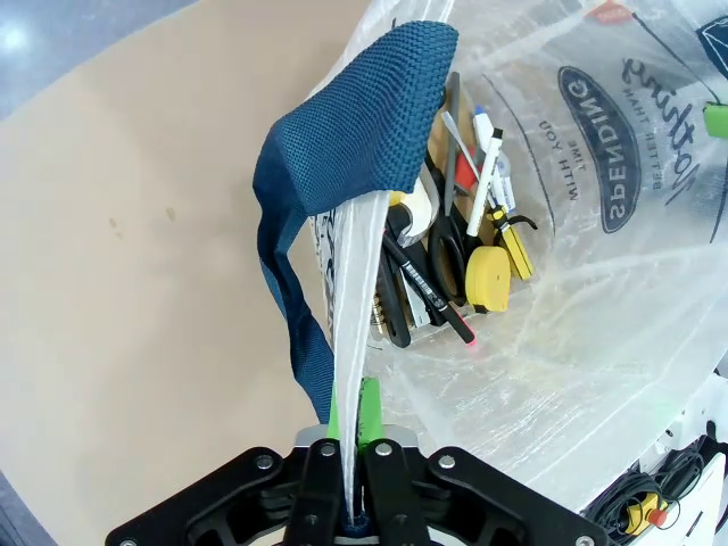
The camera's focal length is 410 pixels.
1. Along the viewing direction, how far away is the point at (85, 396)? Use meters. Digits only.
0.352
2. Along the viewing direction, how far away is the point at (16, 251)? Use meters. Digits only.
0.315
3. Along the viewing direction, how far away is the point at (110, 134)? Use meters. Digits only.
0.329
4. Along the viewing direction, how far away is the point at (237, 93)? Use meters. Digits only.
0.355
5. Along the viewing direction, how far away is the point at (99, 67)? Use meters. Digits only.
0.314
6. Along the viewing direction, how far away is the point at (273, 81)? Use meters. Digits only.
0.361
